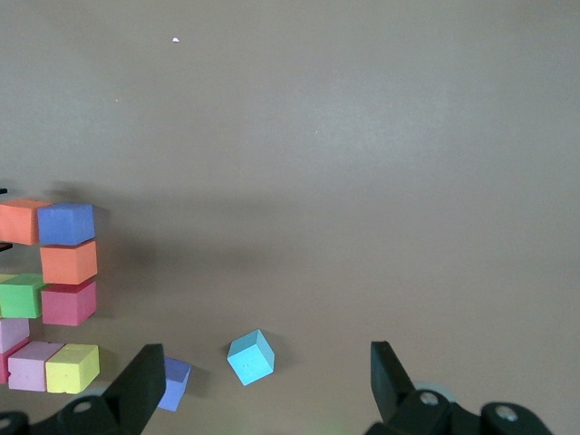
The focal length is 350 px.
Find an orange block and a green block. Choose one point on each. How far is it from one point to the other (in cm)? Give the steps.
Orange block: pixel (67, 265), depth ≈ 57.2 cm
Green block: pixel (21, 303), depth ≈ 58.5 cm
Difference across the image ≈ 10.9 cm
Depth difference = 58.5 − 57.2 = 1.3 cm
Total distance = √(difference across the image² + depth difference²) = √(10.9² + 1.3²) = 11.0 cm
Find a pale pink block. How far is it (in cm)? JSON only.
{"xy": [14, 330], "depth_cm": 62.8}
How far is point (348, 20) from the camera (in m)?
0.558
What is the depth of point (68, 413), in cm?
10.1
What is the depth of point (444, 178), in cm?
60.0
